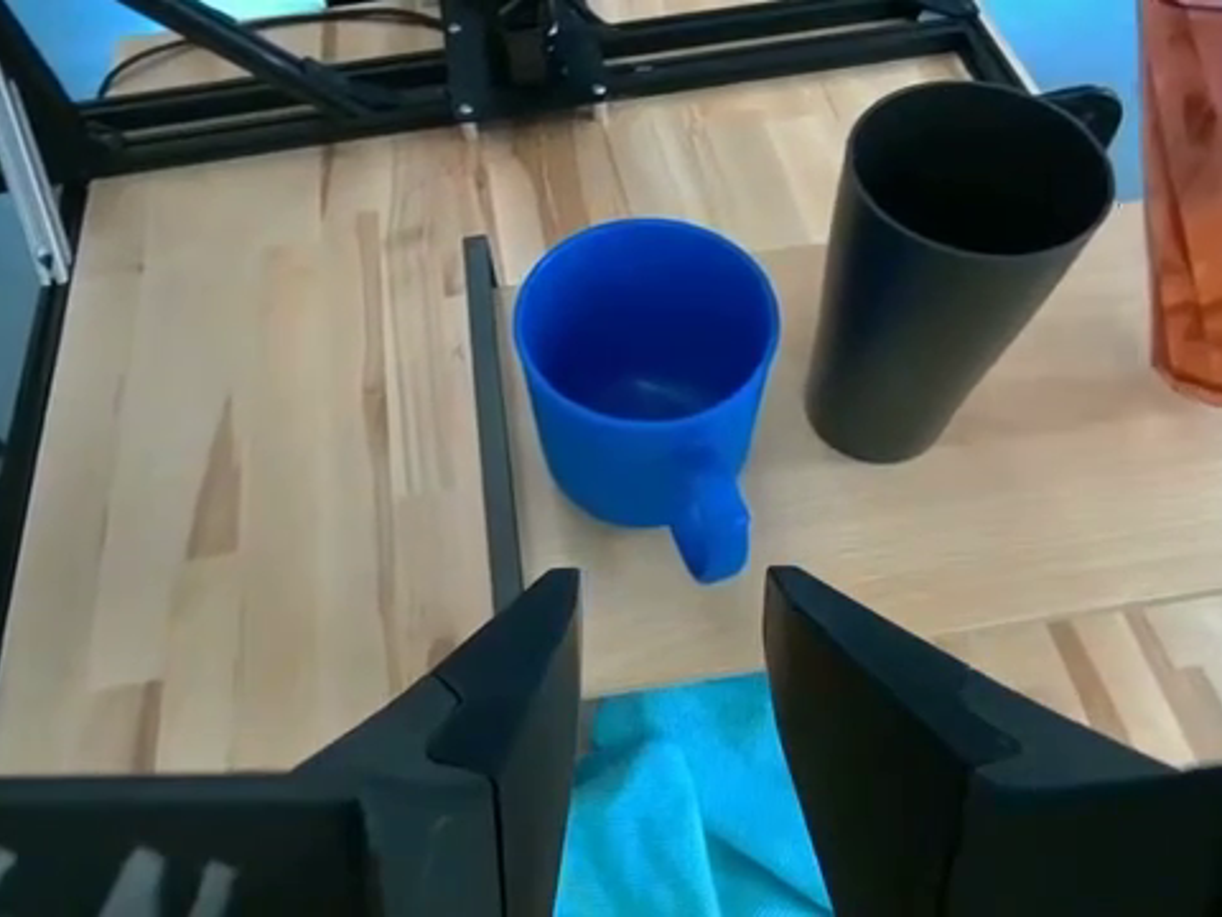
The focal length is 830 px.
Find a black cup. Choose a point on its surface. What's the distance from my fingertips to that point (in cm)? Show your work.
Where the fingertips would meet: at (684, 601), depth ≈ 10.9 cm
Black cup: at (976, 189), depth ≈ 27.8 cm
Ahead = object depth − fingertip depth = 27.8 − 10.9 = 16.9 cm
Right of the fingertips ≈ 11.5 cm
Down from the fingertips ≈ -11.0 cm
Total distance = √(ahead² + right² + down²) = √(16.9² + 11.5² + (-11.0)²) = 23.2 cm
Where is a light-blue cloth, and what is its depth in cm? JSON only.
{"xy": [686, 836], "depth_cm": 37.1}
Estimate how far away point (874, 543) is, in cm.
32.8
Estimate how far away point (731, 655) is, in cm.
30.7
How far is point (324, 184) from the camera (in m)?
0.65
